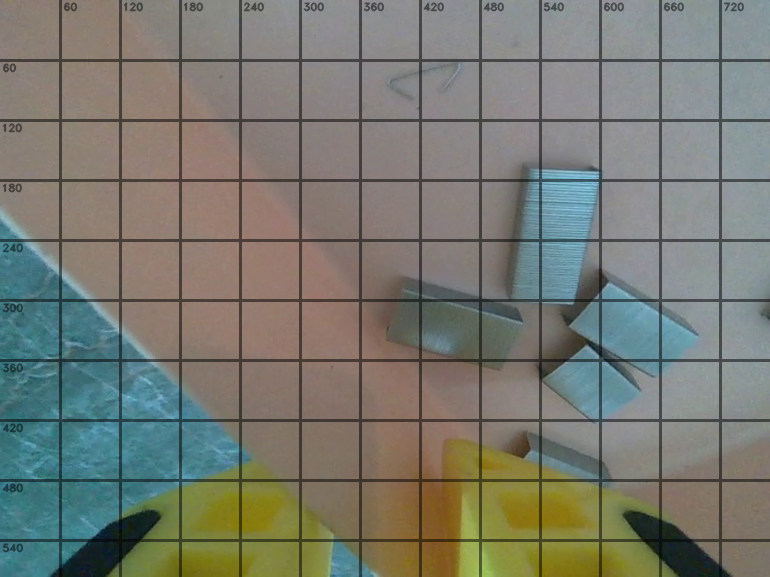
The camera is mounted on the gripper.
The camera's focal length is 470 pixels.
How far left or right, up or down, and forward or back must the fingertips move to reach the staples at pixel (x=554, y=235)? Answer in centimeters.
right: 3.1; up: 4.2; forward: 1.7
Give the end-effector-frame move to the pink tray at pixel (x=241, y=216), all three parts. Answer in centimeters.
left: 2.6; up: 4.7; forward: 1.0
